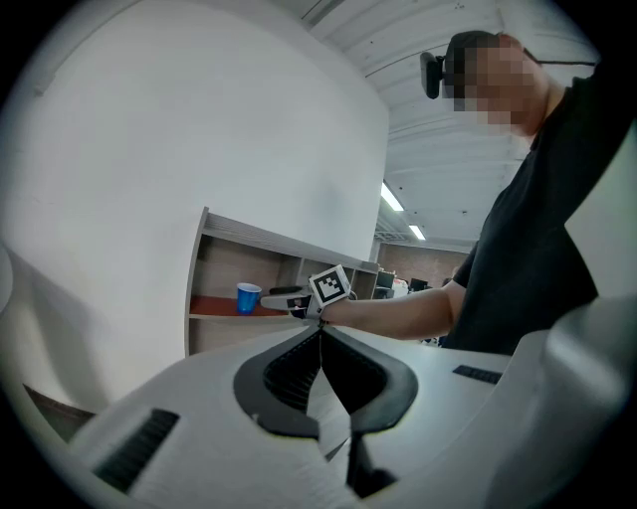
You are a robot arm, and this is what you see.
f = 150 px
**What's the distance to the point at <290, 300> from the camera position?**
It's 0.30 m away.

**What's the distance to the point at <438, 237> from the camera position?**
It's 4.22 m away.

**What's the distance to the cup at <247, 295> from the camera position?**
It's 0.40 m away.

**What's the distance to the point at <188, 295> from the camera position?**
It's 0.29 m away.

